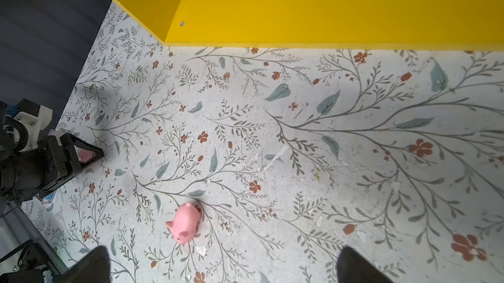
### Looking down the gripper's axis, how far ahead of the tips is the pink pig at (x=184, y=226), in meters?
0.137

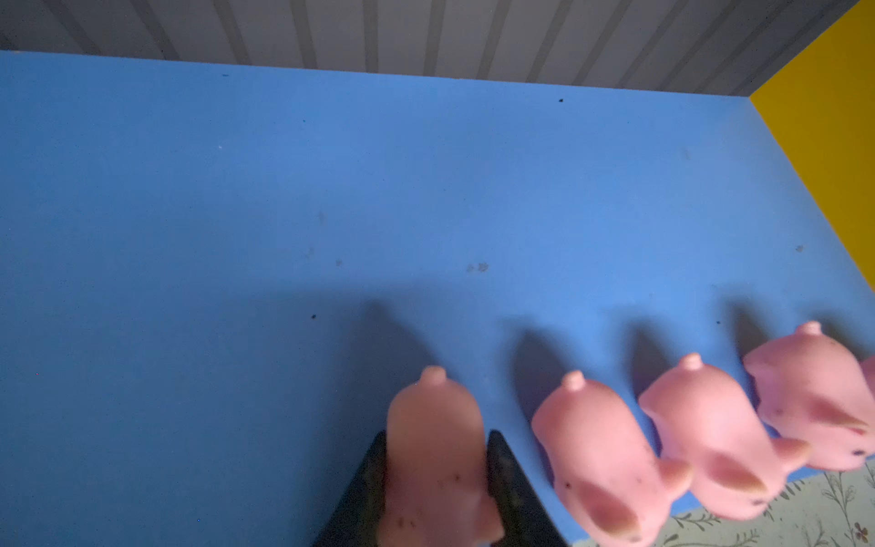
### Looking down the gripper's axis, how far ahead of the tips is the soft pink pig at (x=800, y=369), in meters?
0.026

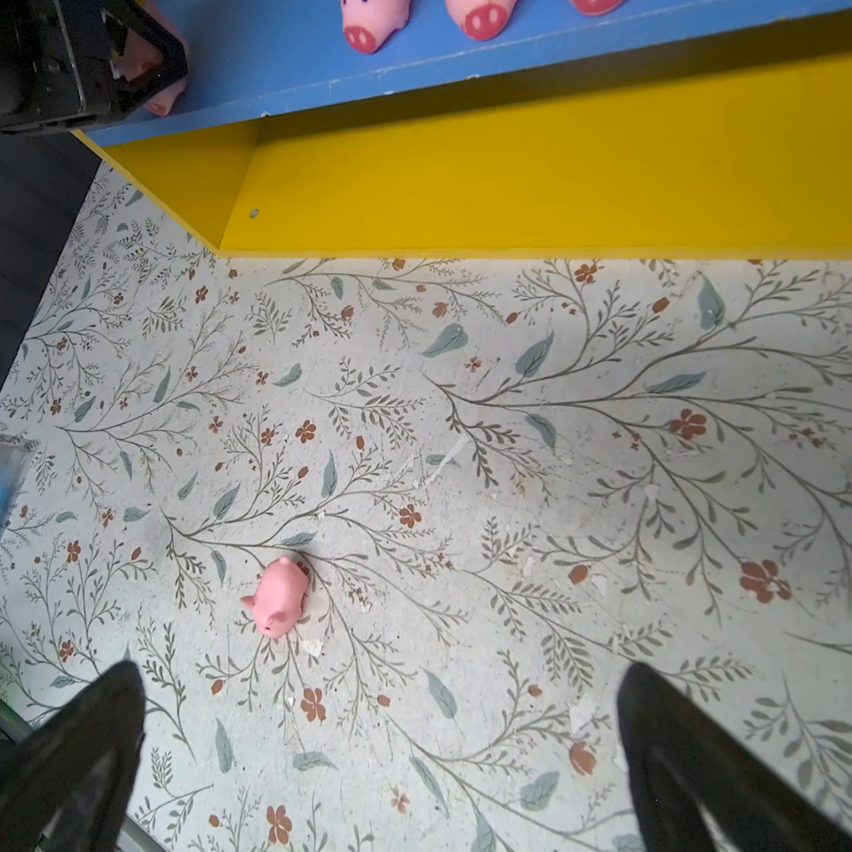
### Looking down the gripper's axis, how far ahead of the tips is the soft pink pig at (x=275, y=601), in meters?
0.157

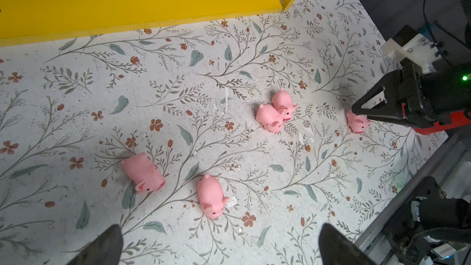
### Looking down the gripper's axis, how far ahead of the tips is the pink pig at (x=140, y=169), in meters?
0.107

